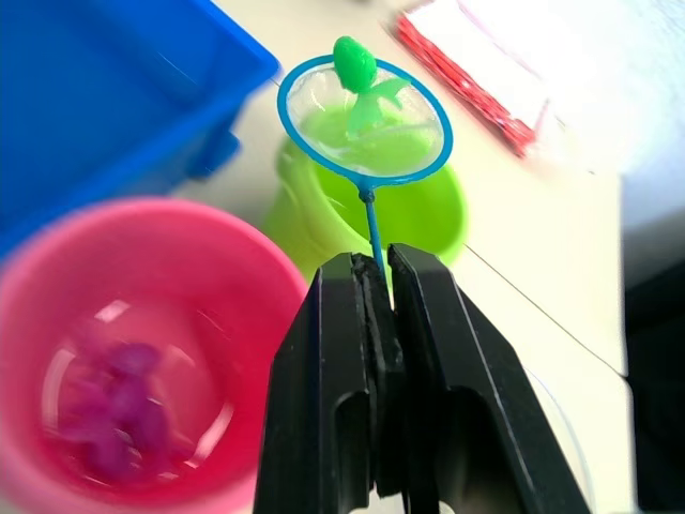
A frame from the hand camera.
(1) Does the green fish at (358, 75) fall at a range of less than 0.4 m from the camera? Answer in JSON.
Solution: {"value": true}
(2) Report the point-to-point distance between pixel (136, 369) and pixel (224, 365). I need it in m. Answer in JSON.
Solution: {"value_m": 0.040}
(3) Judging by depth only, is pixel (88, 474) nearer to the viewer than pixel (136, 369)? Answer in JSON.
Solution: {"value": true}
